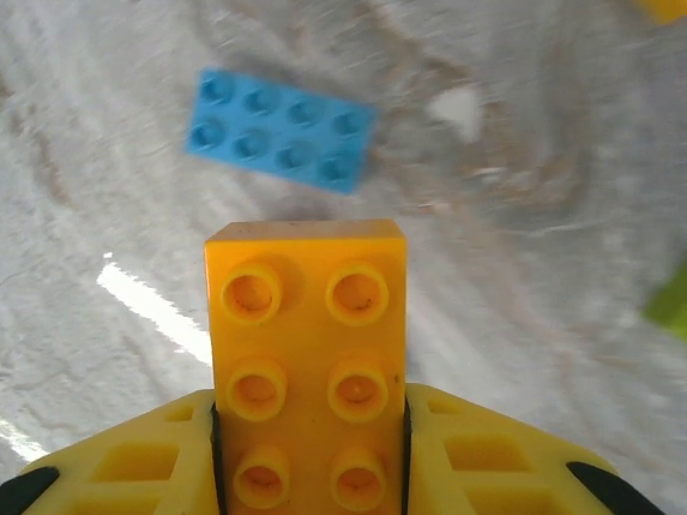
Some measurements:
Input: Would it be accurate to say the yellow-orange brick near (x=307, y=294) is farther from the camera than the blue brick near (x=253, y=124)?
Output: no
Input: Which wording, closer to or farther from, turns 'the yellow-orange brick near (x=307, y=294) is ___ the lens than the blue brick near (x=253, y=124)' into an incorrect statement?
Output: farther from
